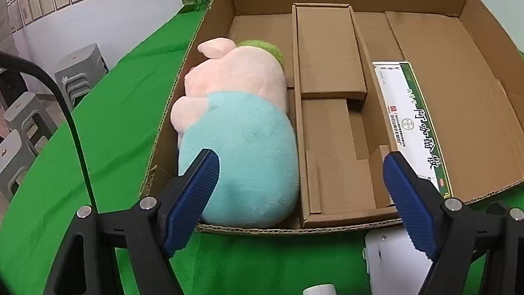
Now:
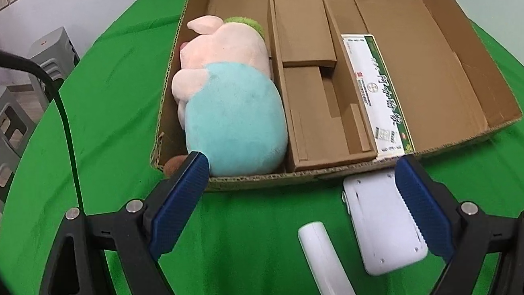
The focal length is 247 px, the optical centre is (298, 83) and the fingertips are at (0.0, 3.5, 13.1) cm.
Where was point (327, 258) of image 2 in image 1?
out of view
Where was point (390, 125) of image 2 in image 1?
[427, 169]
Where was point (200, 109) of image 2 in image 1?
[194, 145]
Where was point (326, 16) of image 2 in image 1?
[355, 41]
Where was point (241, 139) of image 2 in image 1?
[236, 185]
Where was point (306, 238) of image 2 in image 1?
out of view
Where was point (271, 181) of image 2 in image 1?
[274, 234]
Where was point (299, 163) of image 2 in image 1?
[309, 217]
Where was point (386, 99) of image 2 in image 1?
[424, 138]
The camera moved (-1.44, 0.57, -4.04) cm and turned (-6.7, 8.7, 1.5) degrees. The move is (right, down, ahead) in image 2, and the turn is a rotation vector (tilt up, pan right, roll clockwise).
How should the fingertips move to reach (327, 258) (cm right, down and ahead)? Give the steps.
Match in image 1: out of view, so can't triangulate
Depth by eye ~ 16.1 cm
Right of the camera ~ 2.3 cm
Down from the camera ~ 14.1 cm
Offset = (right, down, depth) - fingertips = (2.3, 14.1, 16.1) - (0.0, 3.5, 13.1) = (2.3, 10.6, 3.0) cm
Between the fingers? no
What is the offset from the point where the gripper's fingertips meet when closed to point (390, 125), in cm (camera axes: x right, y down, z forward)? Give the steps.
Match in image 1: (427, 169)
Lens distortion: too large to triangulate
Depth by eye ~ 25.2 cm
Right of the camera ~ 10.0 cm
Down from the camera ~ 4.6 cm
Offset = (right, down, depth) - fingertips = (10.0, 4.6, 25.2) - (0.0, 3.5, 13.1) = (10.0, 1.1, 12.1) cm
Between the fingers? no
